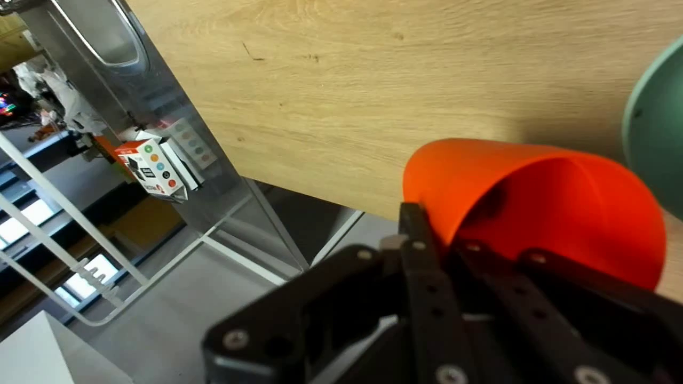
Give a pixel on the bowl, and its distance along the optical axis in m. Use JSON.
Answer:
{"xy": [653, 128], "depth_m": 0.222}

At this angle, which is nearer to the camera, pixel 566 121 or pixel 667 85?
pixel 667 85

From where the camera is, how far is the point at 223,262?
5.601 ft

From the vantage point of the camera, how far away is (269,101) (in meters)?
0.576

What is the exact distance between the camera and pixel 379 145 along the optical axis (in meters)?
0.485

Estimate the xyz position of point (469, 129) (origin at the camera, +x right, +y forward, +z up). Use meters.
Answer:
(0.121, 0.379, 0.060)

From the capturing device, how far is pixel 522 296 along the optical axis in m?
0.095

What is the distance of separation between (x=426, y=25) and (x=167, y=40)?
0.483 m

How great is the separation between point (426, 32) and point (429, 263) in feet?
0.907

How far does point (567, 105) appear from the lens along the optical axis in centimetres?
30.4

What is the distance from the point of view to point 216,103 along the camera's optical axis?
2.271ft

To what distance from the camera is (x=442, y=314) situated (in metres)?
0.088

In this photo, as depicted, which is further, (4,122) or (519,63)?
(4,122)

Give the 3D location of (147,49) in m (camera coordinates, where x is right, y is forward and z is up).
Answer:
(-0.436, 0.864, 0.314)

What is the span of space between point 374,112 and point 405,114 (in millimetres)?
45

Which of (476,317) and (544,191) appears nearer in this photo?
(476,317)

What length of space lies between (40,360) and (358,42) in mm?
1049

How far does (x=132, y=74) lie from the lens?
3.342 ft

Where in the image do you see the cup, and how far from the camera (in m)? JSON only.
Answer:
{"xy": [453, 166], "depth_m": 0.164}
